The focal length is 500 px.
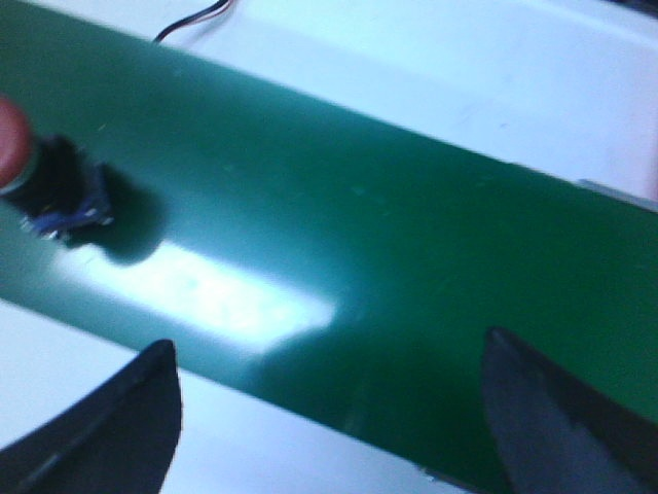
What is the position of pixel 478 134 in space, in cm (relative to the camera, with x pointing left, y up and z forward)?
(-9.7, 6.4, 32.3)

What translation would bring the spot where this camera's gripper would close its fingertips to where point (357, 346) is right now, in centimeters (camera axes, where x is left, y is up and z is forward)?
(-1.1, -1.7, 10.8)

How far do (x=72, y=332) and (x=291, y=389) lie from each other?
149 millimetres

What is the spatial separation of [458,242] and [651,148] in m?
0.180

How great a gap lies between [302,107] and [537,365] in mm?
181

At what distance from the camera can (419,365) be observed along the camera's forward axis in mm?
223

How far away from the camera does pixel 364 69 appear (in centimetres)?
33.0

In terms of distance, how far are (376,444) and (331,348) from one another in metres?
0.044

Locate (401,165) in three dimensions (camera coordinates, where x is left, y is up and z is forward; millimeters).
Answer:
(-36, 33, 242)

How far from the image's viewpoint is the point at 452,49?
0.335 m

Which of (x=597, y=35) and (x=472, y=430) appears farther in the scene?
(x=597, y=35)

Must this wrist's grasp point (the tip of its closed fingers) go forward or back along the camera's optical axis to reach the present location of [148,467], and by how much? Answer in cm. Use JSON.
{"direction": "back", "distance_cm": 2.0}

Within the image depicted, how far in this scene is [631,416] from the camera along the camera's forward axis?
7.8 centimetres

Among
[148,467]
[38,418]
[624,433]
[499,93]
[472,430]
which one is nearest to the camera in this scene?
[624,433]

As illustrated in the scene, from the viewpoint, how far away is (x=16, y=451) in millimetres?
73

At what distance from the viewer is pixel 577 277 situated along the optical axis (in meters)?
0.233

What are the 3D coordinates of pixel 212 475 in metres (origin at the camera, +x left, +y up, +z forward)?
(0.061, -0.130, 0.276)

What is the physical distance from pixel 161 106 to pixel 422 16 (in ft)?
0.629

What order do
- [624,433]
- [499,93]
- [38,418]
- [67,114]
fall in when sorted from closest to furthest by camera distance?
[624,433] < [67,114] < [38,418] < [499,93]

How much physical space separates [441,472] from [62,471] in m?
0.182

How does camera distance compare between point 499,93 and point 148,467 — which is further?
point 499,93

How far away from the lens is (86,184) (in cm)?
21.4

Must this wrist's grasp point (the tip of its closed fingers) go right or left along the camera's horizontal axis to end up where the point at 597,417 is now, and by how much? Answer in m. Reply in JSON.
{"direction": "right", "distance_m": 0.038}

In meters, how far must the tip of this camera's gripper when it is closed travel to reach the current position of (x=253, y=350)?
0.113

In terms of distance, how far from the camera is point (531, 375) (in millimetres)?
92

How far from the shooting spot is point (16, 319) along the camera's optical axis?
0.292 meters

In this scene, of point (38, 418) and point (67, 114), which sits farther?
point (38, 418)
